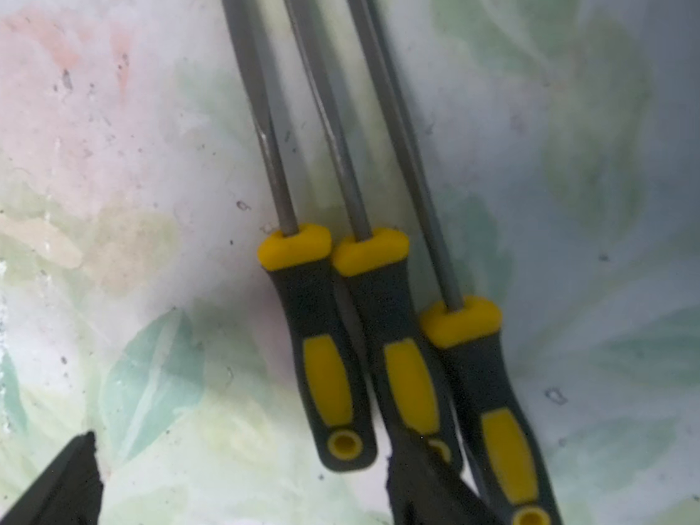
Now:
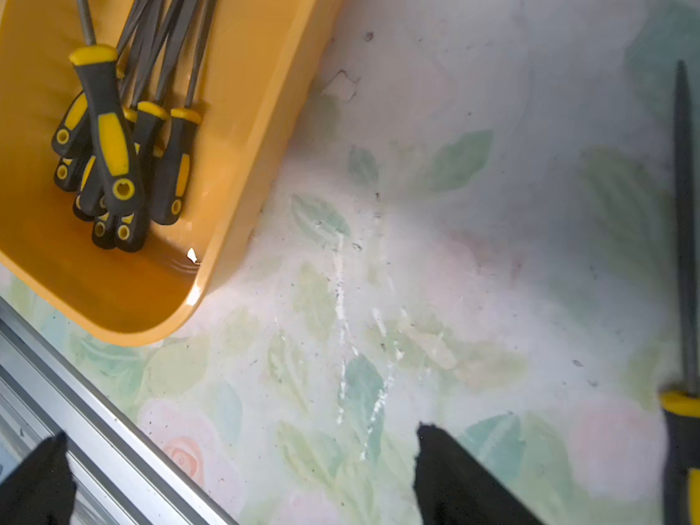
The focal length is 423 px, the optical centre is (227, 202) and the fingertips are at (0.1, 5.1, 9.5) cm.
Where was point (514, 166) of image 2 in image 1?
out of view
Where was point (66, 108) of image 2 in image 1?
out of view
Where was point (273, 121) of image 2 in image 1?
out of view
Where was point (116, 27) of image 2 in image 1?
out of view
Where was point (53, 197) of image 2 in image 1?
out of view
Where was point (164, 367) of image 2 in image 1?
out of view
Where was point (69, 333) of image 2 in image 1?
out of view
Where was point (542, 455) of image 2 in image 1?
[226, 355]
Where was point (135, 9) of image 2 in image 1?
out of view
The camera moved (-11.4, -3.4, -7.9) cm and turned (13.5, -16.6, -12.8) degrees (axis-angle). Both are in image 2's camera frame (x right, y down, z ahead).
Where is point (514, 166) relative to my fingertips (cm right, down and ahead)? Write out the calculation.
In image 1: out of view, so can't triangulate
Estimated depth ≈ 18.1 cm
Right of the camera = (x − centre x) × depth ÷ focal length = (514 − 227) × 18.1 ÷ 423 = 12.3 cm
Down from the camera = (y − centre y) × depth ÷ focal length = (166 − 202) × 18.1 ÷ 423 = -1.5 cm
From the fingertips = (right, down, depth) − fingertips = (12.3, -1.5, 18.1) − (0.1, 5.1, 9.5) = (12.2, -6.6, 8.6) cm
If I closed now, would that point be between the fingertips? no
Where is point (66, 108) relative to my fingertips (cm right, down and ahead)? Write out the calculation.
In image 1: out of view, so can't triangulate
Estimated depth ≈ 26.3 cm
Right of the camera ≈ -10.1 cm
Down from the camera ≈ -5.5 cm
From the fingertips = (right, down, depth) − fingertips = (-10.1, -5.5, 26.3) − (0.1, 5.1, 9.5) = (-10.2, -10.6, 16.8) cm
If I closed now, would that point be between the fingertips? no
